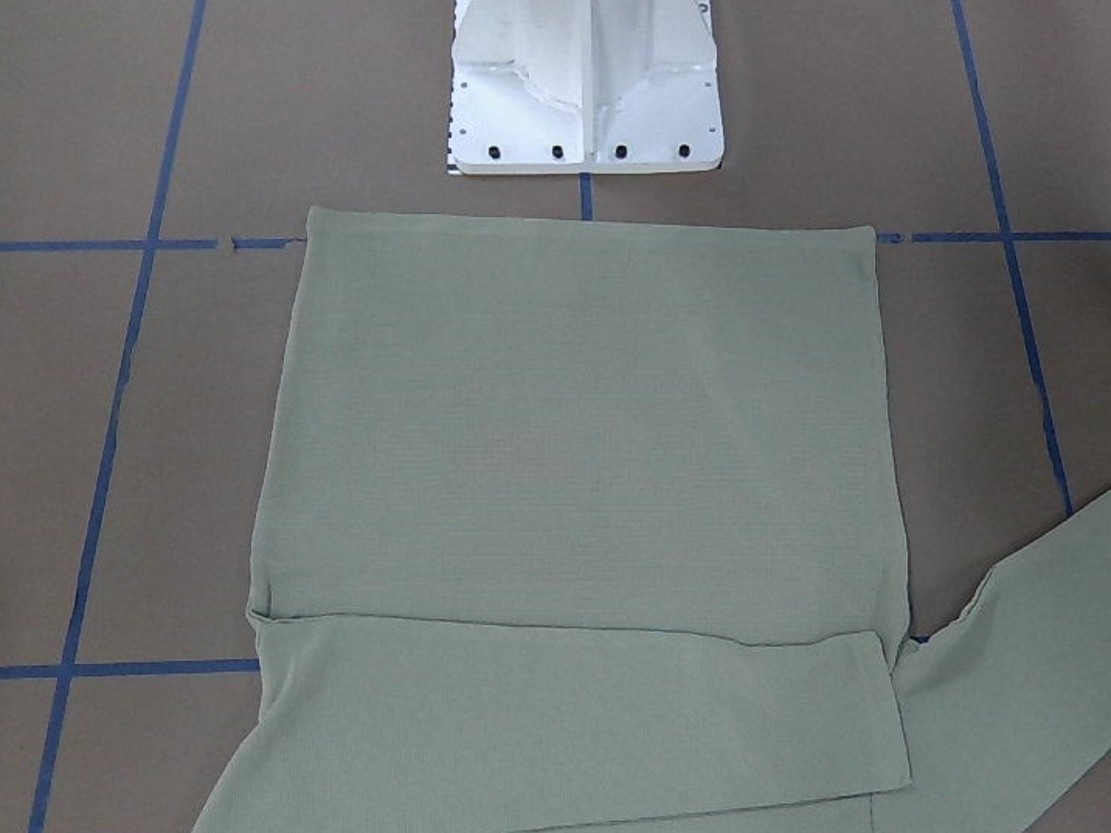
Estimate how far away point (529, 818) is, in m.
0.777
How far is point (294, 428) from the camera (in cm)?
90.0
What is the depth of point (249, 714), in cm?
80.0
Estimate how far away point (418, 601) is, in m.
0.842
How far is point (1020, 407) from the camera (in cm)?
94.5
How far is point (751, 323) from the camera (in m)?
0.963
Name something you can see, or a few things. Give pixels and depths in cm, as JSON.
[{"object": "green long-sleeve shirt", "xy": [601, 715], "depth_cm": 80.8}]
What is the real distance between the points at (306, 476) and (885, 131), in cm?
64.9
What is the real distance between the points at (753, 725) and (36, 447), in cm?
62.9
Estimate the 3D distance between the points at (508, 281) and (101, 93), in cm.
46.4
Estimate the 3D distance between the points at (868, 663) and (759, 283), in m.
0.369
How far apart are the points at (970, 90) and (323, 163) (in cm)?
65.3
